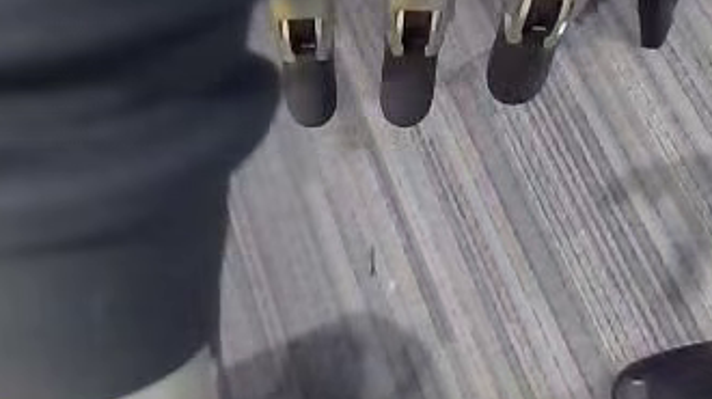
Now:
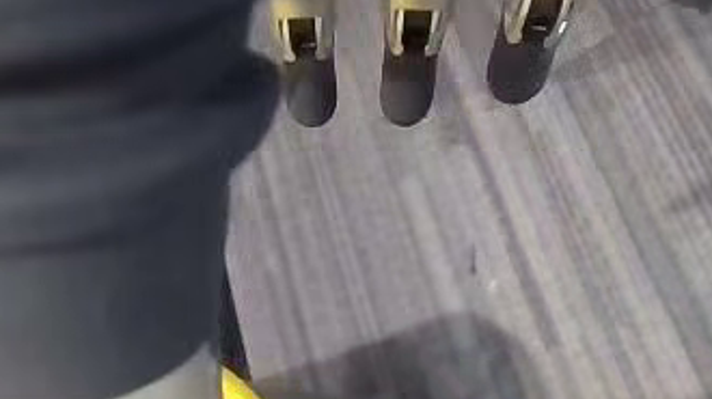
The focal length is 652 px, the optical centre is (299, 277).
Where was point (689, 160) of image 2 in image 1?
[565, 163]
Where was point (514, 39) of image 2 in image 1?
on the gripper
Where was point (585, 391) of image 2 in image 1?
[477, 384]
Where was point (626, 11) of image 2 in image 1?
hidden
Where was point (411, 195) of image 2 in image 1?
[311, 196]
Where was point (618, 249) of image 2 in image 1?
[504, 247]
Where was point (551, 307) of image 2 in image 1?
[444, 304]
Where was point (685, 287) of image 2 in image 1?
[563, 283]
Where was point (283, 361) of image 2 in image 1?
hidden
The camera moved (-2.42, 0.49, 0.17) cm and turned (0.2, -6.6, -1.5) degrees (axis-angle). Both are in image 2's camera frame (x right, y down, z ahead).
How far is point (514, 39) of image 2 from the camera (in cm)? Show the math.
Same point in image 1: it moves with the camera, so can't triangulate
Depth by eye ≈ 14.4 cm
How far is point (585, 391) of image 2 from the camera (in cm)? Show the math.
Same point in image 1: (477, 384)
Lens distortion: small
Corrected for the turn = (477, 384) rotated by (-0.2, 6.6, 1.5) degrees = (558, 396)
Disparity in x = 558 - 585 = -27 px
Pixels from centre = 558 - 299 = 259 px
Depth = (focal length × move right - pixels from centre × move ahead) / disparity = (652 × (-2.42) - 259 × 0.17) / (-27) = (-1577.84 - 44.03) / (-27) = -1621.87 / (-27) = 60.1 cm
